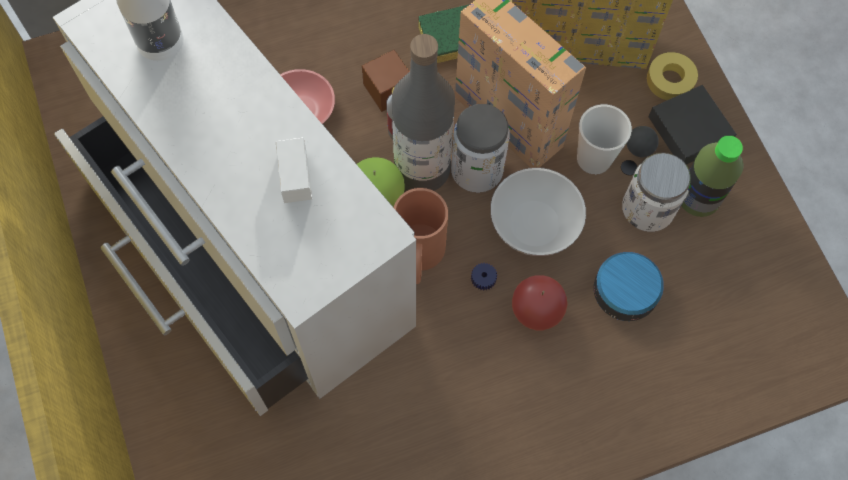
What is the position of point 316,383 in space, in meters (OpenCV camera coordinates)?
(-0.127, 0.169, 1.217)

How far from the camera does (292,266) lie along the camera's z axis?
1036mm

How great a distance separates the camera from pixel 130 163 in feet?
4.535

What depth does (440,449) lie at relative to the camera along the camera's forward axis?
1.259 m

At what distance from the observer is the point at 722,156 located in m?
1.254

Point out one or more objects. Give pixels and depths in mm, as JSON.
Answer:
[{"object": "cube", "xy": [383, 77], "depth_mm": 1398}, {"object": "cup", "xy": [602, 134], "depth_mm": 1393}]

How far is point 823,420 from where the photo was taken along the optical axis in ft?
6.191

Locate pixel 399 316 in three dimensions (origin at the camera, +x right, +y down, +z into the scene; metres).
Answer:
(-0.029, 0.091, 1.230)

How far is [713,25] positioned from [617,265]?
3.569 ft

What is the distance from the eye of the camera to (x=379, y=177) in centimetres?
132.1

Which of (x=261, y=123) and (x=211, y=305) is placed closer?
(x=261, y=123)

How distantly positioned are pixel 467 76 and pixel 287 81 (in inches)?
10.10

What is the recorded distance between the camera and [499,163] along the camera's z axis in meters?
1.326

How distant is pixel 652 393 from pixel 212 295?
56.8cm

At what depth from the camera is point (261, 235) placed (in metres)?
1.049

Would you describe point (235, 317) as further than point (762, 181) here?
No

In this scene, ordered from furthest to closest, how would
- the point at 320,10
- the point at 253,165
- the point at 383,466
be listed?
the point at 320,10 → the point at 383,466 → the point at 253,165

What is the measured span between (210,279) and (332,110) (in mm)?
297
